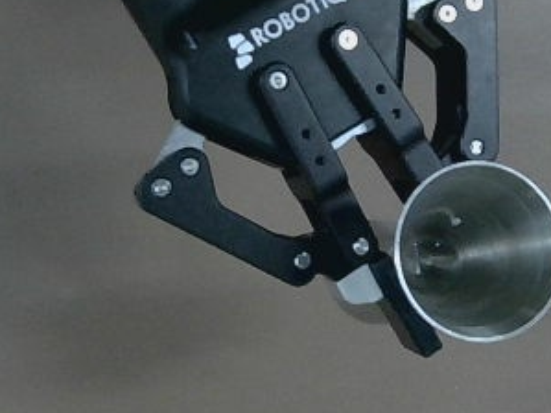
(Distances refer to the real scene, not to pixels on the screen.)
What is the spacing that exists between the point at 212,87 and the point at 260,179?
22.5cm

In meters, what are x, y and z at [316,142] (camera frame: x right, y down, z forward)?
(0.012, -0.019, 0.256)

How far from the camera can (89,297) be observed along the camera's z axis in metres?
0.44

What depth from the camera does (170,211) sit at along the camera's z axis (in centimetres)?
25.0

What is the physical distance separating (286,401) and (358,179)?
134 mm

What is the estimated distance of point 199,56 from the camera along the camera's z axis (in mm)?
255

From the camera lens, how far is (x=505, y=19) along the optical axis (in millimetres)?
542

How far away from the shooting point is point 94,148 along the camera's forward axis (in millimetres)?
495

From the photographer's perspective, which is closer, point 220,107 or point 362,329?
point 220,107

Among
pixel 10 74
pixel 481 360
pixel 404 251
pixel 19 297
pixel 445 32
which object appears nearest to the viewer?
pixel 404 251

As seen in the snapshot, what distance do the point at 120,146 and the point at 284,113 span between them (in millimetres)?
257

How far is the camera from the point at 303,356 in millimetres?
422

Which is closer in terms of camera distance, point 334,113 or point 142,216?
point 334,113

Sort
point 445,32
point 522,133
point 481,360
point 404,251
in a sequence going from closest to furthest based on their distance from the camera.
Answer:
point 404,251 → point 445,32 → point 481,360 → point 522,133

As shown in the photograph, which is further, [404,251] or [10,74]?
[10,74]

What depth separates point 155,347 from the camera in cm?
42.8

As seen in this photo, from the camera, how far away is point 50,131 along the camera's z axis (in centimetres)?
50.3

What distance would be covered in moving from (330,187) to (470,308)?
5.6cm

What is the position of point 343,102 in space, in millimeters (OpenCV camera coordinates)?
(21, -32, 264)

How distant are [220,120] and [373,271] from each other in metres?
0.07

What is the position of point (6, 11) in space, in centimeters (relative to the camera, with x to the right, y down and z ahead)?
(-16.8, -12.3, 55.6)

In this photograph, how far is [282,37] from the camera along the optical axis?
0.851ft

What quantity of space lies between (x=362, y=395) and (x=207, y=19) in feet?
0.73
